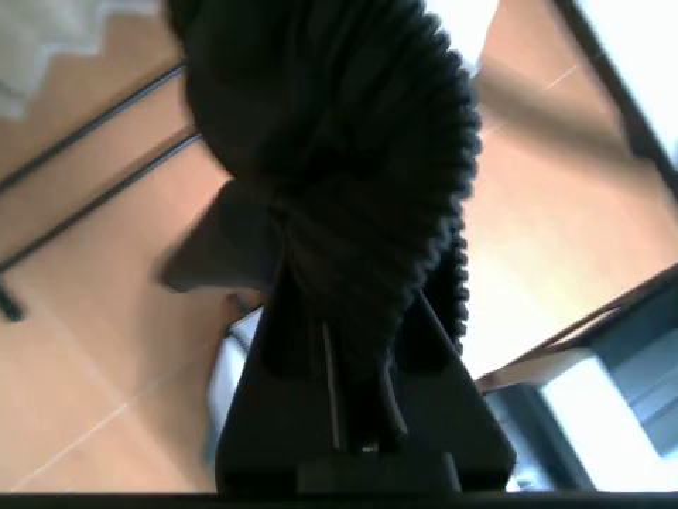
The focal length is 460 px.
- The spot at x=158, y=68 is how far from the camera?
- Roughly 45.5 in.
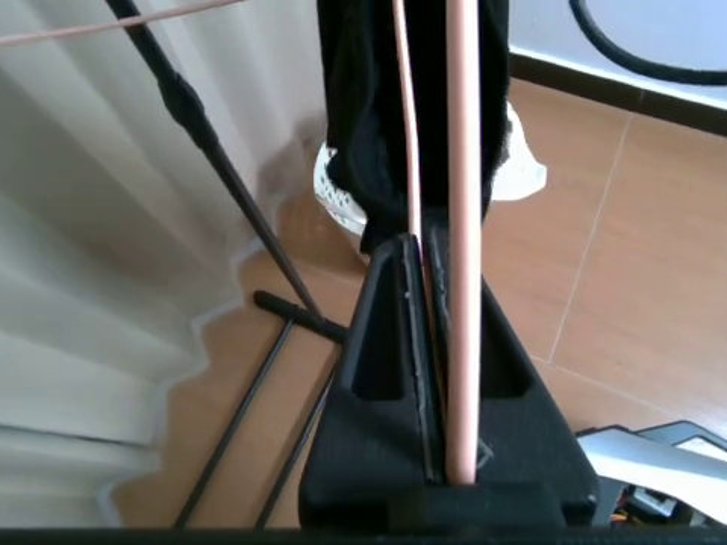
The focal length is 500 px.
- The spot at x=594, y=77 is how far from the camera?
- Roughly 55.6 in.
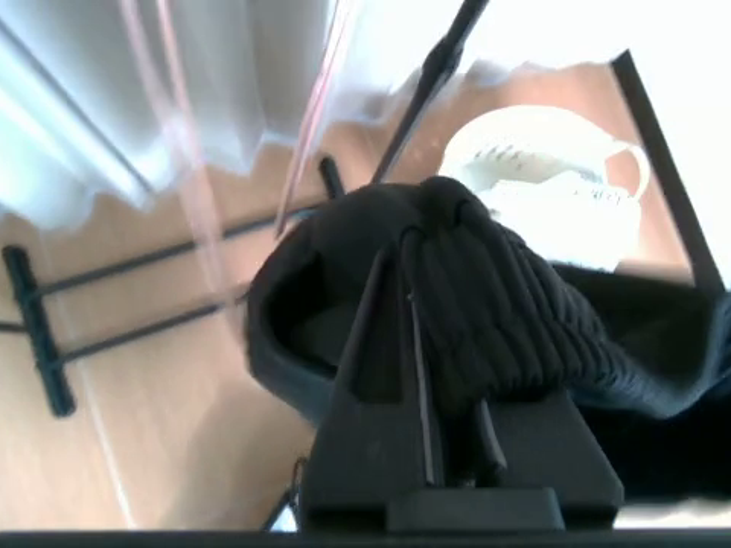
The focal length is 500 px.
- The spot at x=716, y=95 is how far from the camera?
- Roughly 49.1 in.
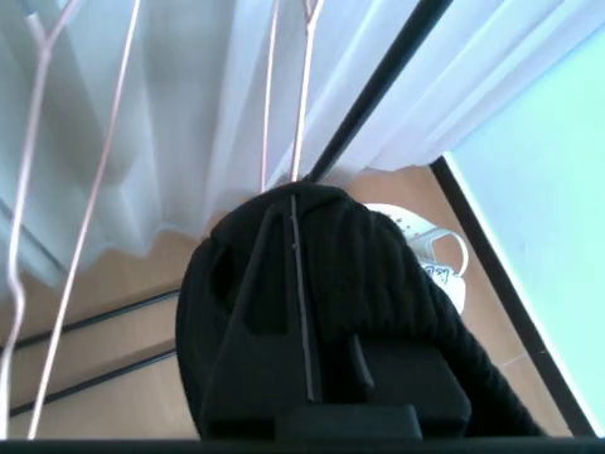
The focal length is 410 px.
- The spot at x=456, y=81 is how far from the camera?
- Roughly 42.8 in.
